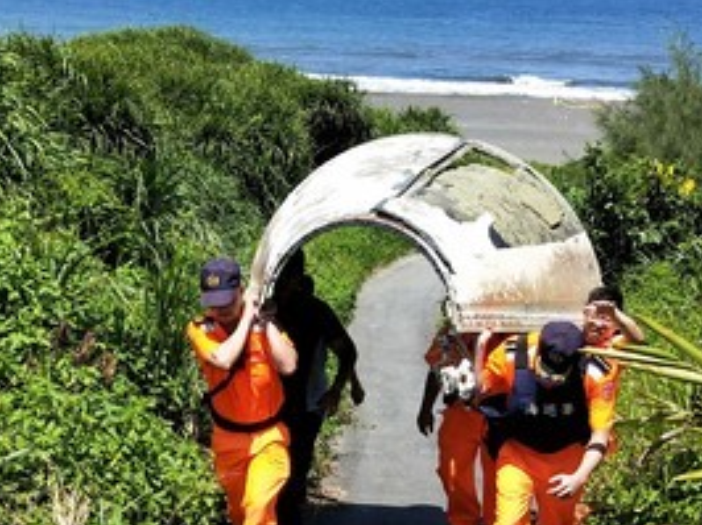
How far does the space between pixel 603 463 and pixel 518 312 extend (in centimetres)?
121

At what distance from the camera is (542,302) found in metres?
8.21

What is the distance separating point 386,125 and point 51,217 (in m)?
15.7

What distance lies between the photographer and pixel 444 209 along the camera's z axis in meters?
8.33

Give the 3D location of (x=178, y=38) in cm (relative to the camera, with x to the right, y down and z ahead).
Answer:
(-290, -375, 2428)

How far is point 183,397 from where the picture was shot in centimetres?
976

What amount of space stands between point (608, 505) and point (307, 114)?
1470 centimetres

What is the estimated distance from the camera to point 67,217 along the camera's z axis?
455 inches

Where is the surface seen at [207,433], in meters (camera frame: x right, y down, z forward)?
(-1.00, 1.20, 10.01)

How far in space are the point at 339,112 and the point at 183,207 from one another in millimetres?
10443

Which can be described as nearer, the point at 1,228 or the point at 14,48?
the point at 1,228

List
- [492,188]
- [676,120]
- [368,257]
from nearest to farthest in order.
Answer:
1. [492,188]
2. [368,257]
3. [676,120]

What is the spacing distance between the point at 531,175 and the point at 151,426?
283cm

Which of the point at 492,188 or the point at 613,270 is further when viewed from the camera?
the point at 613,270

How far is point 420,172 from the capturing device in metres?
8.58

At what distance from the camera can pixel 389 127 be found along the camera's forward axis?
26.4 meters

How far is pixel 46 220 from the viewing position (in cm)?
1103

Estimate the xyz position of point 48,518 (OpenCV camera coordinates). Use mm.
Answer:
(-1496, 1266, 7050)

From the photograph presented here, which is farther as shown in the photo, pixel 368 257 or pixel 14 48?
pixel 368 257

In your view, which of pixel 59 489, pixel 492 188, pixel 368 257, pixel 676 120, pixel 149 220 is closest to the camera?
pixel 59 489

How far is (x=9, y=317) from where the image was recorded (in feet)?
29.6

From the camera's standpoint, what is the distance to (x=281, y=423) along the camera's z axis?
8144 millimetres

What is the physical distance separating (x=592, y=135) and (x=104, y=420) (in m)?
38.1
